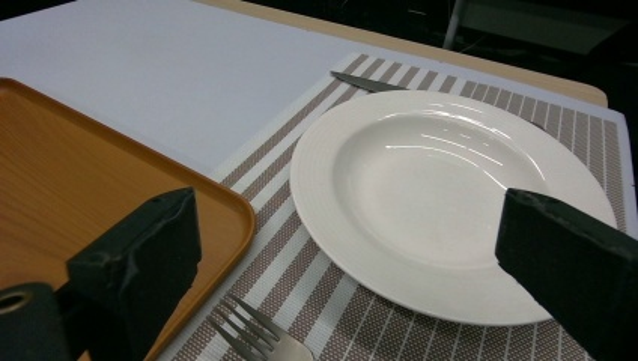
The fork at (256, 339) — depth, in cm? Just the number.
18.1
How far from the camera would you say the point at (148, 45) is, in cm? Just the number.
44.6
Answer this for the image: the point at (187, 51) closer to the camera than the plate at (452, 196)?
nope
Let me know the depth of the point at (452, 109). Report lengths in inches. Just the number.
11.3
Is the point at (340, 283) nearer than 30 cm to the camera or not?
yep
